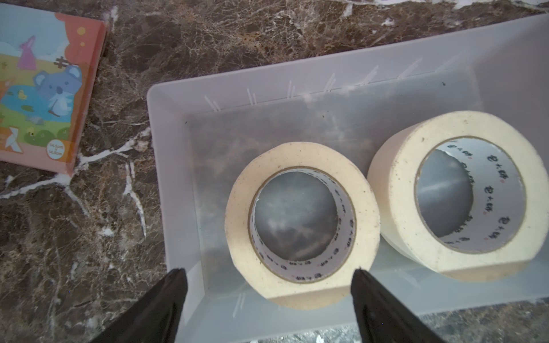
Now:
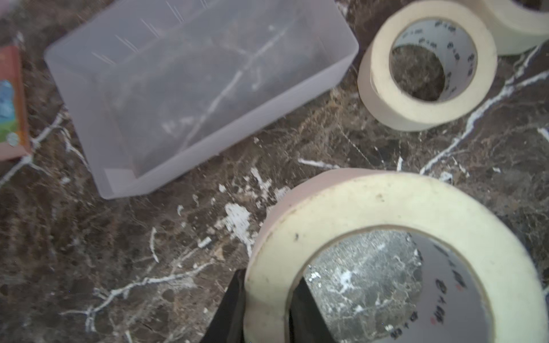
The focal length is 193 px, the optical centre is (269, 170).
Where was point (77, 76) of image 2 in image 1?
[183, 116]
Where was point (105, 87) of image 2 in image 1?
[207, 135]
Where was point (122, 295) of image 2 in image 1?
out of view
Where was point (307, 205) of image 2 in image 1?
moved
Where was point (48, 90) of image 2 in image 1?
[127, 101]
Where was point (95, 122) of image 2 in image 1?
[189, 196]
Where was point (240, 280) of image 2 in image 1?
on the gripper
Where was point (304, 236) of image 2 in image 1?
moved
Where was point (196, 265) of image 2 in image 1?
out of view
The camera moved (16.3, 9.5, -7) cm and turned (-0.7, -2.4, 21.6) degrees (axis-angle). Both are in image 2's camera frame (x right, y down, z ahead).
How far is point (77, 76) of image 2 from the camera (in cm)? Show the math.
Same point in image 1: (183, 116)
Lens distortion: small
Corrected for the turn = (183, 116) rotated by (0.7, 2.4, -21.6) degrees = (178, 148)
Disparity in x = 178 - 77 = 101 px
Pixels from centre = 178 - 269 = -91 px
Depth = (focal length * move right - pixels from centre * move ahead) / disparity = (193 * 16.3 - (-91) * (-7)) / 101 = (3145.9 - 637) / 101 = 2508.9 / 101 = 24.8 cm
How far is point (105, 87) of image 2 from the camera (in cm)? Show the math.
Same point in image 1: (207, 135)
Lens distortion: small, but non-square pixels can throw off triangulation
Depth ~ 26.3 cm
